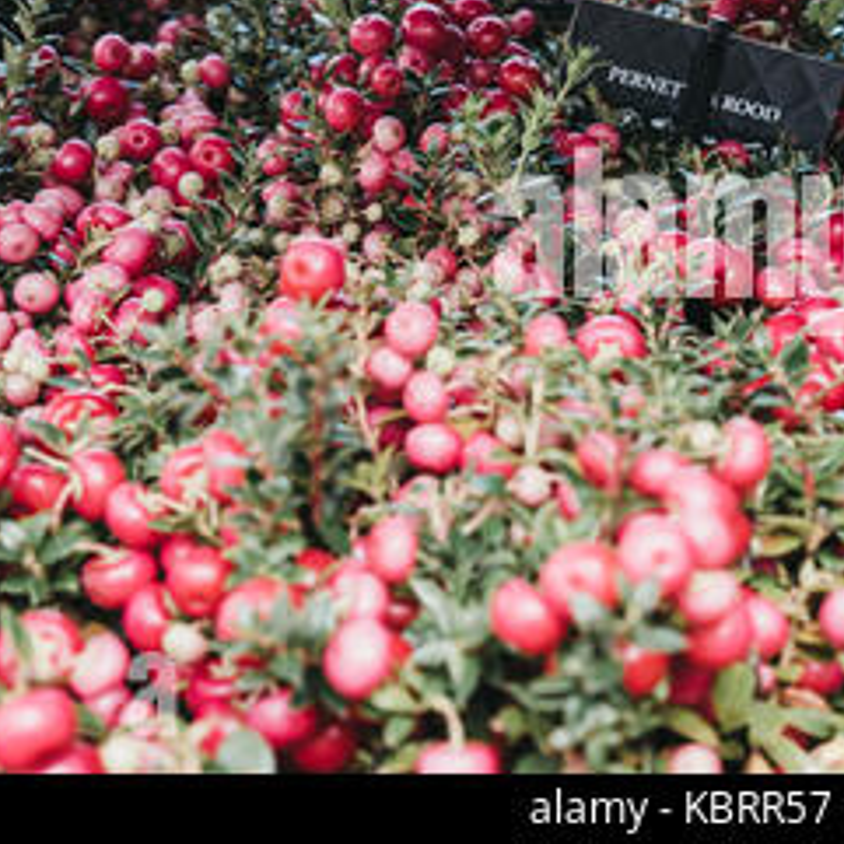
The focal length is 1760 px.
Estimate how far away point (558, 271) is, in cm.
52.0
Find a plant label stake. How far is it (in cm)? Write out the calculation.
Location: (709, 78)
Edge pixels: (572, 36), (835, 117)
Size in the image = √((835 - 572)² + (117 - 36)²) = 275 px
Physical size ≈ 9.2 cm
Distance = focal length · physical size / size in the image = 1760 · 9.2 / 275 = 58.9 cm
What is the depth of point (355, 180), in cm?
56.7
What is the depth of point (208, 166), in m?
0.576
